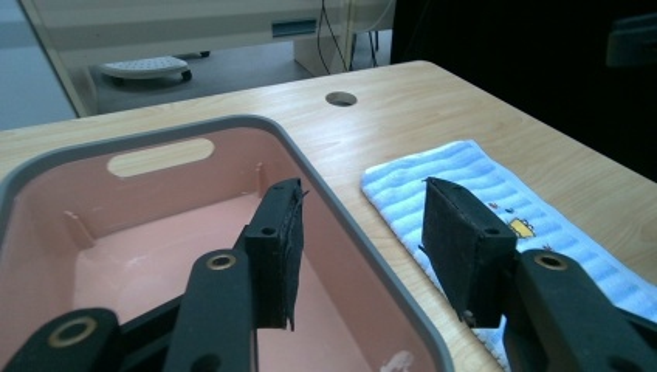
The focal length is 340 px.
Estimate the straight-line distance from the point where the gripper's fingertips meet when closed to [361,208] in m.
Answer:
0.23

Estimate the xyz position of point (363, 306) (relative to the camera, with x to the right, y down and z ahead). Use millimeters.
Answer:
(22, 76, 212)

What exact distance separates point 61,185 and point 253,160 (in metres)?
0.15

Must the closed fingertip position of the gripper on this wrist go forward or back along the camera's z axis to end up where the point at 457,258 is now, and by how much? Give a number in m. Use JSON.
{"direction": "back", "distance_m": 0.033}

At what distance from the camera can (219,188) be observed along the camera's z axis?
32.5 centimetres

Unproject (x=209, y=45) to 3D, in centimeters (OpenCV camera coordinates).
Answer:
(-48.4, -57.1, 136.1)

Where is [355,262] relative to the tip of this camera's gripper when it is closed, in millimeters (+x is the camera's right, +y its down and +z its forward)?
(7, 40, 97)

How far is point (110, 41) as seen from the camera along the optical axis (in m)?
1.18

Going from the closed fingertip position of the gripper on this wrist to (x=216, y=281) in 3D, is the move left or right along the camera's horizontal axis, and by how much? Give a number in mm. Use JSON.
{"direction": "left", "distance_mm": 30}

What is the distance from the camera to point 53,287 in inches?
8.89

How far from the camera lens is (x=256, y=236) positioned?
0.234 ft

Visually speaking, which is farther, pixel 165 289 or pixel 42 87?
pixel 42 87

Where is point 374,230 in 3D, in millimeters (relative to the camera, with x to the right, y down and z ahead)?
(43, 42, 324)

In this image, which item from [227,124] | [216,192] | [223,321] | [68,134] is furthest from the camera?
[68,134]

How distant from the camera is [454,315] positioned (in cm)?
26.2

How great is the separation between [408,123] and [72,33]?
1.23 meters

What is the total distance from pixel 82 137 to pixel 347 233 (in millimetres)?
382

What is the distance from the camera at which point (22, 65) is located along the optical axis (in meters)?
1.07

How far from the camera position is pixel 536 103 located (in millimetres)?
1050

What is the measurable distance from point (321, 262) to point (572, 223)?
9.88 inches

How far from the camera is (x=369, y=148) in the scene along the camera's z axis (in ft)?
1.40

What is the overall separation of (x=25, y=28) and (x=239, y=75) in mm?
982

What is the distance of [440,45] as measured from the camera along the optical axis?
1.37 m

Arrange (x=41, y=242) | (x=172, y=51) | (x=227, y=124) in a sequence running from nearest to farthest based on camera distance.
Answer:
(x=41, y=242) → (x=227, y=124) → (x=172, y=51)

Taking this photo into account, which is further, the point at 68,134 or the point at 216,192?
the point at 68,134

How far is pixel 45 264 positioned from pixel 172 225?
0.10m

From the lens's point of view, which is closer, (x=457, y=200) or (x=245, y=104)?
(x=457, y=200)
